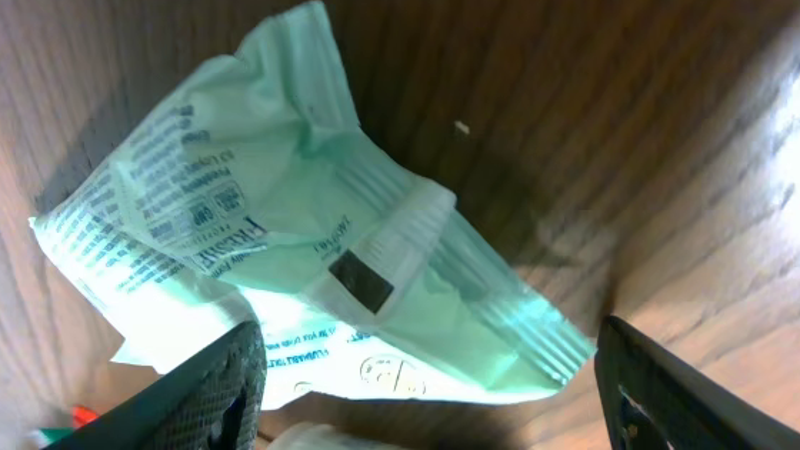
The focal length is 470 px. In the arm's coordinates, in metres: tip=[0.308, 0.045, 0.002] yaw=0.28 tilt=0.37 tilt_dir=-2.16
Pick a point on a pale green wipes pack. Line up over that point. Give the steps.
Pale green wipes pack: pixel (247, 216)
Where the gripper would land: (421, 361)
Error right in the image ≈ -0.030 m
Error up in the image ≈ 0.035 m
Image right, in the arm's axes = (cos(yaw), sin(yaw)) = (cos(0.28), sin(0.28)) = (0.961, 0.276)
Image up, in the arm's axes = (-sin(yaw), cos(yaw)) = (-0.276, 0.961)
Move = error right · image right + error up · image up = -0.030 · (0.961, 0.276) + 0.035 · (-0.276, 0.961) = (-0.038, 0.025) m
Target = tip + move = (0.308, 0.045) + (-0.038, 0.025) = (0.270, 0.070) m
Distance to move = √((-0.038)² + 0.025²) = 0.045 m
Lined up to begin with (within 0.02 m)? 0.045 ≥ 0.02, so no
